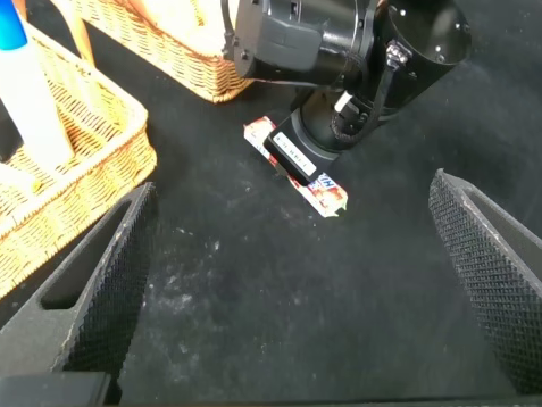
[INFO] estimated 3D distance, point 42,198 to the pack located at 319,192 (inches): 9
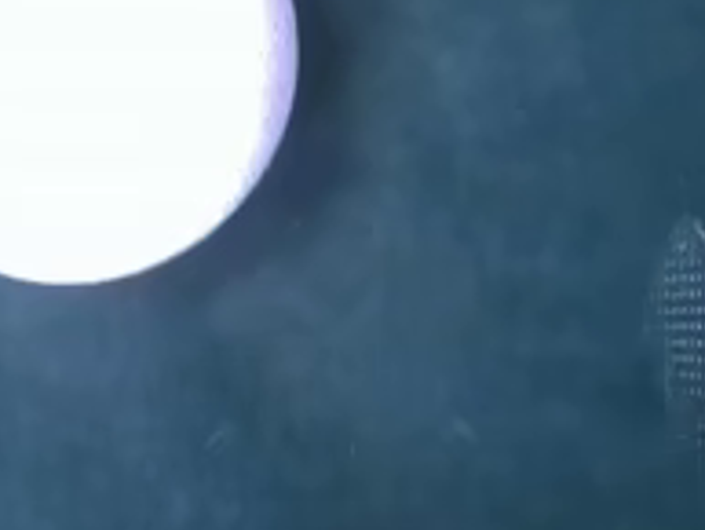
[INFO] estimated 3D distance, point 23,235 to point 498,477 (inches): 4
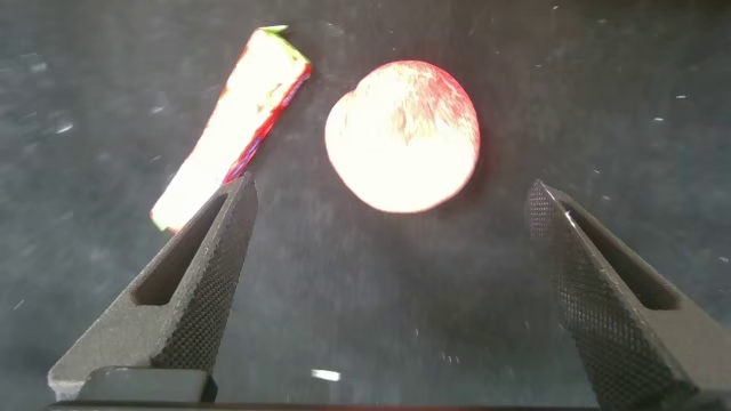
[INFO] estimated 3D distance, the round pink-red fruit located at 402,135 to the red Hi-Chew candy stick located at 229,126 (inches): 4
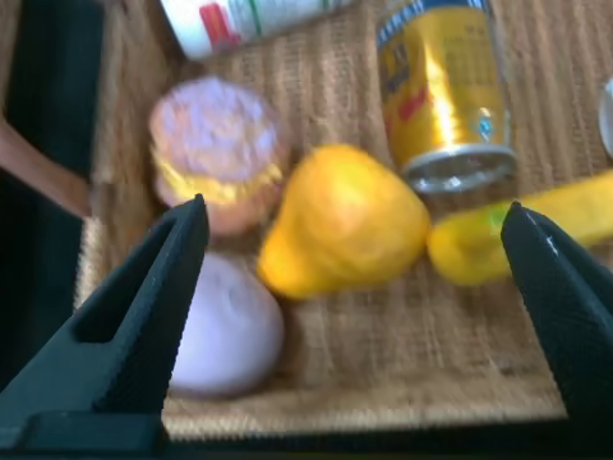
[INFO] estimated 3D distance, the pale round food located at 225,339 to the yellow pear located at 341,224 (inches): 3
